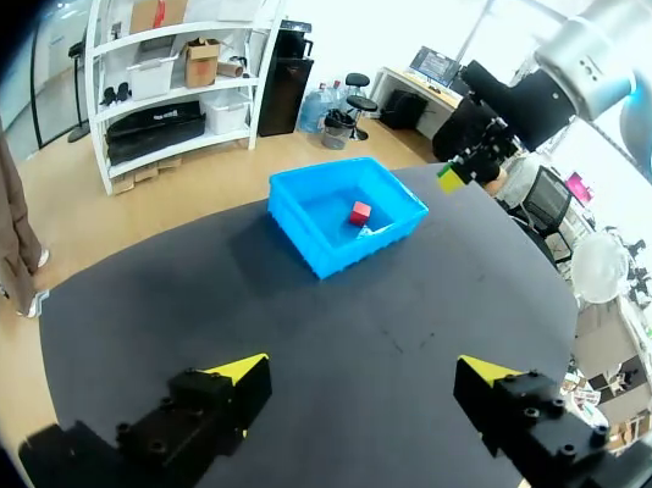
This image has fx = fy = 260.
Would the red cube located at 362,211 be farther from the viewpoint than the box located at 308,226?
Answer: Yes
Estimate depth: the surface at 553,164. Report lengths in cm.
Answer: Depth: 183.5 cm.
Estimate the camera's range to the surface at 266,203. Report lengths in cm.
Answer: It's about 44.1 cm away.
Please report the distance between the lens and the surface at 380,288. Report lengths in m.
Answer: It's roughly 0.379 m from the lens.
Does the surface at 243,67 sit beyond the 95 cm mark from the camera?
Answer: Yes
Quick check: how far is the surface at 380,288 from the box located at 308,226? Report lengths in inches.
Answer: It's about 5.8 in.
